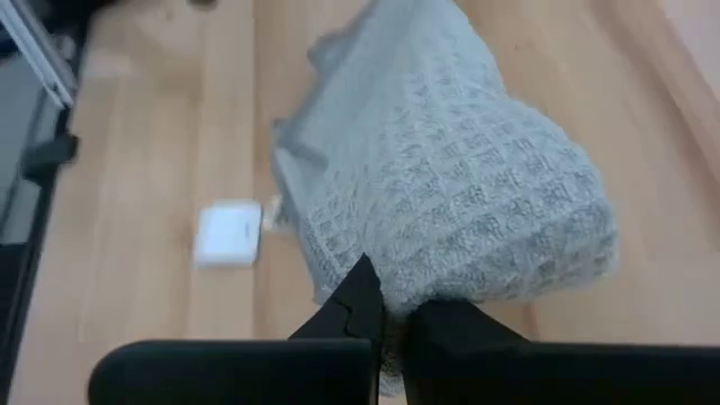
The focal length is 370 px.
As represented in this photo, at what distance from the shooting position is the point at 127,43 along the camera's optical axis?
33.6 centimetres

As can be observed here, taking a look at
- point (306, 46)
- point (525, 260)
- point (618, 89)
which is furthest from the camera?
point (306, 46)

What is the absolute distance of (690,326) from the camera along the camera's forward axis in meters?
0.138

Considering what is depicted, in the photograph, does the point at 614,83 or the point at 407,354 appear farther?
the point at 614,83

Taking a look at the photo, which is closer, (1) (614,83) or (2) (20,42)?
(1) (614,83)

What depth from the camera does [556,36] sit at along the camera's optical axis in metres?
0.196

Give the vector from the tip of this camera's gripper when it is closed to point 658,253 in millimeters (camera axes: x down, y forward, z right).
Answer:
(2, 40, 113)

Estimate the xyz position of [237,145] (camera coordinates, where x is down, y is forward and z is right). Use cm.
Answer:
(-4.0, 24.7, -8.2)

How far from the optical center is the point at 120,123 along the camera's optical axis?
0.984 ft

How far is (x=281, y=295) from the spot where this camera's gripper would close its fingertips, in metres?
0.109

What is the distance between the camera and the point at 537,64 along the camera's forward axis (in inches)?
7.65

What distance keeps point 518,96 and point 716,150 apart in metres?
0.085

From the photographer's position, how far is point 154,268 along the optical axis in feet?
0.777

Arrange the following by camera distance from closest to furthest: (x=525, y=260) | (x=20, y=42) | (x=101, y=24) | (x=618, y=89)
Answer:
(x=525, y=260) < (x=618, y=89) < (x=20, y=42) < (x=101, y=24)

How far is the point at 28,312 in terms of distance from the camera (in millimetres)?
264

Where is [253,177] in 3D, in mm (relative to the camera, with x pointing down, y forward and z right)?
(-17, 234, -68)

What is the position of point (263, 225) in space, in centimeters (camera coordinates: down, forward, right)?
(1.3, 21.9, -5.7)

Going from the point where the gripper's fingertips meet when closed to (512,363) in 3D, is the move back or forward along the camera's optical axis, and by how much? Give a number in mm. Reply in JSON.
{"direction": "back", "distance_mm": 69}

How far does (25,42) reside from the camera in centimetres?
31.6

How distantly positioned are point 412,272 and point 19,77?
1.669ft

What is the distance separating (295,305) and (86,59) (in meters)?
0.343

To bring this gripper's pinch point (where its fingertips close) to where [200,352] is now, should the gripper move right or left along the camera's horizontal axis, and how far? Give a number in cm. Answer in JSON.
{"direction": "left", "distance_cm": 2.5}

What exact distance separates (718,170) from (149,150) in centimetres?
33.6

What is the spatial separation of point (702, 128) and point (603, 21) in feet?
0.241

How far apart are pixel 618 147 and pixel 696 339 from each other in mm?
83

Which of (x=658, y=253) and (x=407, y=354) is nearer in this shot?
(x=407, y=354)

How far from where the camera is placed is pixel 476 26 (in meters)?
0.215
